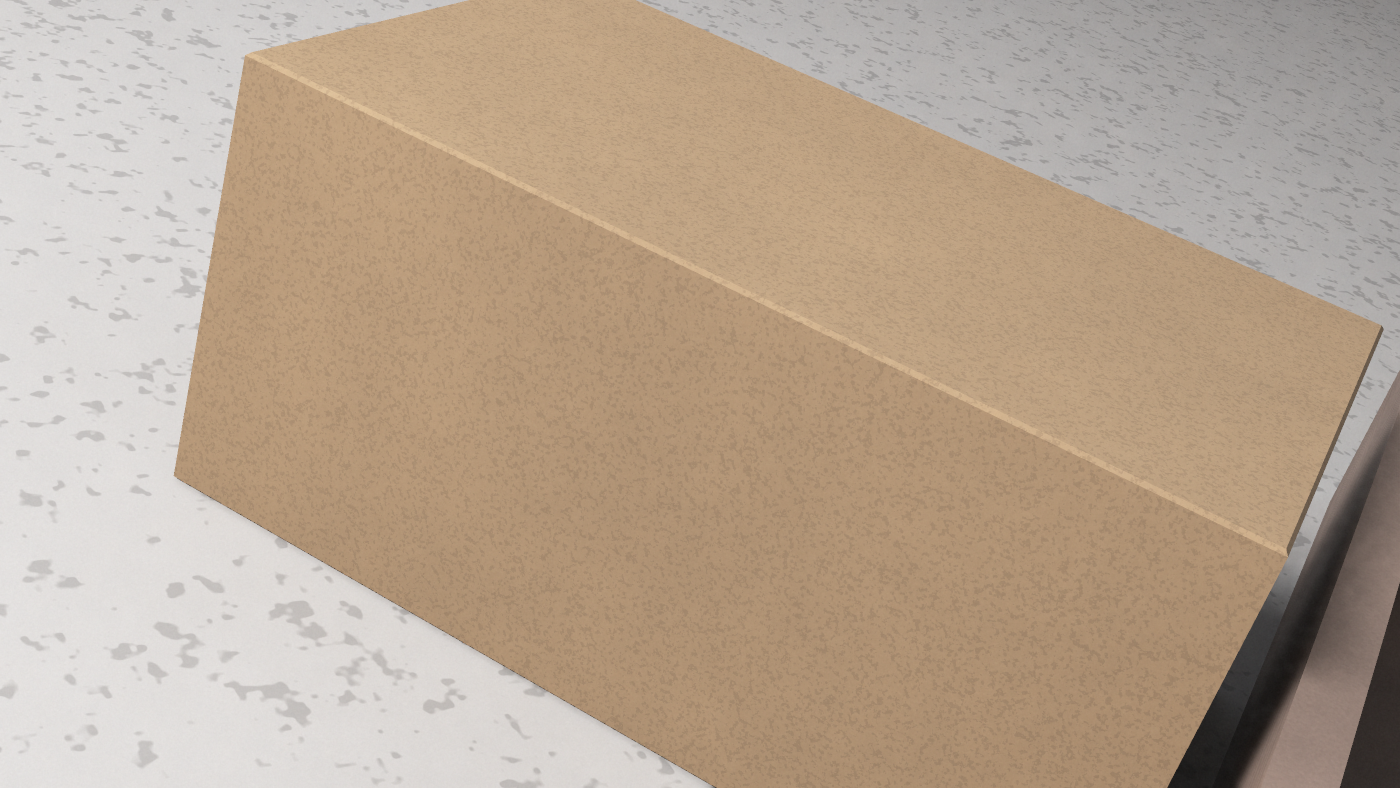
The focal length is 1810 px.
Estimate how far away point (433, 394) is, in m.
0.346
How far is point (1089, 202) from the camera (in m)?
0.402
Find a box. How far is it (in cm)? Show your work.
Position in the image: (750, 402)
Opposite edges: (221, 195), (1243, 641)
Apparent size = sqrt((1243 - 221)**2 + (641 - 195)**2) = 1115 px
Actual size ~ 20.7 cm
Depth = focal length * actual size / apparent size = 1810 * 20.7 / 1115 = 33.6 cm
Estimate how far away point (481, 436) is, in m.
0.344
